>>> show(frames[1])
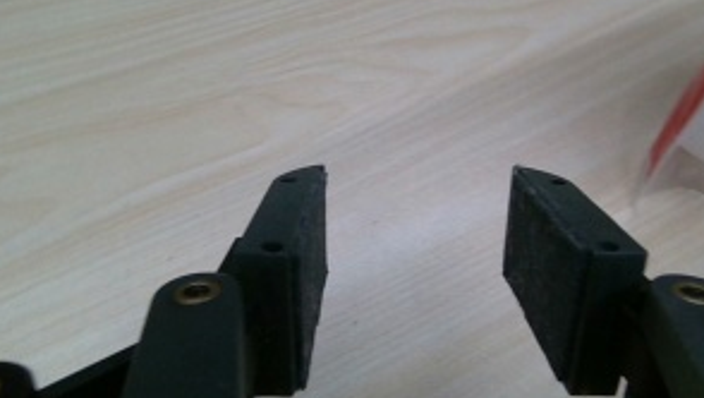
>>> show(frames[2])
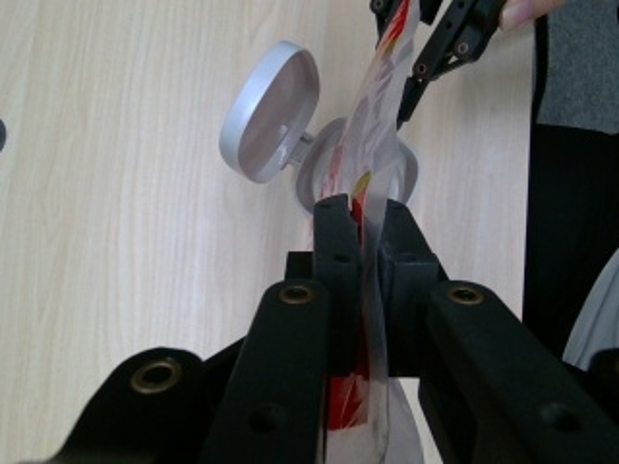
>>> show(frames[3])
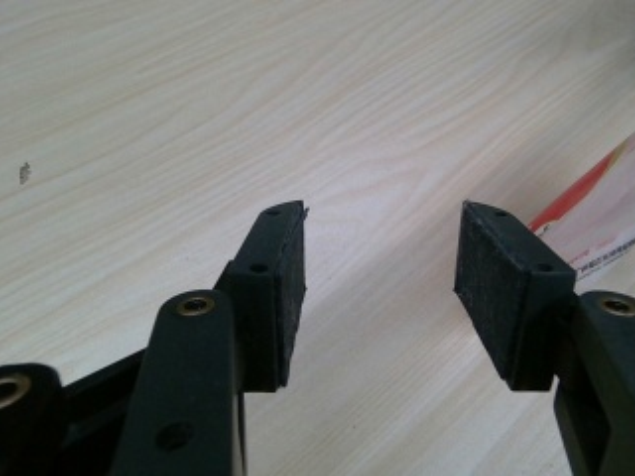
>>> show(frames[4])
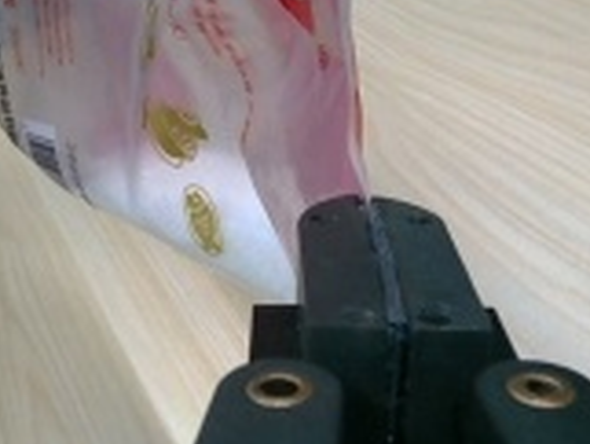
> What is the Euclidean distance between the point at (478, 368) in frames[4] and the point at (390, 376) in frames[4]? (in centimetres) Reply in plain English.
0.9 centimetres or so.
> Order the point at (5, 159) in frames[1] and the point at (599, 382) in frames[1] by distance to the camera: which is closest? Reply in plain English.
The point at (599, 382) in frames[1] is the nearer one.
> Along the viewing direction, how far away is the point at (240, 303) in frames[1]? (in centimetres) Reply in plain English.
Its depth is about 7.3 centimetres.
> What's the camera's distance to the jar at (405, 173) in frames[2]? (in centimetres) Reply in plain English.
About 27.4 centimetres from the camera.
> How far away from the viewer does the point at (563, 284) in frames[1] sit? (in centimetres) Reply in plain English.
About 7.7 centimetres from the camera.
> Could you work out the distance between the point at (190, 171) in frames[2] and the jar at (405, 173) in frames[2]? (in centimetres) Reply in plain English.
About 20.8 centimetres.
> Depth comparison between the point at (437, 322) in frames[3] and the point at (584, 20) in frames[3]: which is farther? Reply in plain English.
the point at (584, 20) in frames[3]
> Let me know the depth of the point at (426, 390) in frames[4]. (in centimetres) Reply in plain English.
The camera is 8.1 centimetres from the point at (426, 390) in frames[4].
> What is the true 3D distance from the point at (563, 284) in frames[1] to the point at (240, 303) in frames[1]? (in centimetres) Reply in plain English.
4.8 centimetres
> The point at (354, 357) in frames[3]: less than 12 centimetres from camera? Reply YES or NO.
NO.
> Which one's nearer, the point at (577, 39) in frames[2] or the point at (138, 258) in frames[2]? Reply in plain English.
The point at (138, 258) in frames[2], I think.
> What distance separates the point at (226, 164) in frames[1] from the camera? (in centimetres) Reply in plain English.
Approximately 18.6 centimetres.
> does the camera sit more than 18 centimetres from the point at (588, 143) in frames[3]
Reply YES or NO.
YES.
